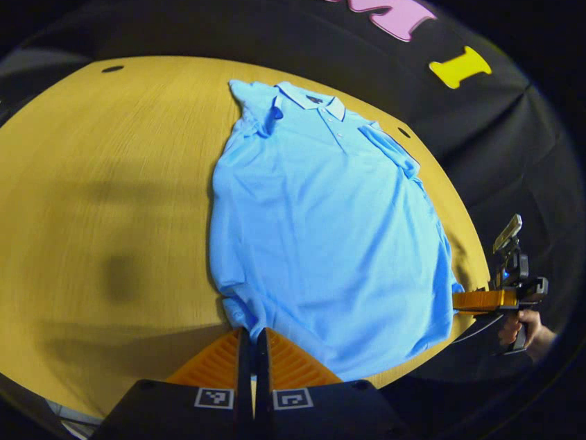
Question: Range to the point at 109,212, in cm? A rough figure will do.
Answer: 13cm

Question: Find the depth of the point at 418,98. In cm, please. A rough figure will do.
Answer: 60cm

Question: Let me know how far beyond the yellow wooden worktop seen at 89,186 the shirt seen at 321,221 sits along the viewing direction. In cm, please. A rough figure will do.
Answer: 9cm

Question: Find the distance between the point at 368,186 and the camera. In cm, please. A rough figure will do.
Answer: 30cm

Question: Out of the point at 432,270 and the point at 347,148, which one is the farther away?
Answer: The point at 347,148

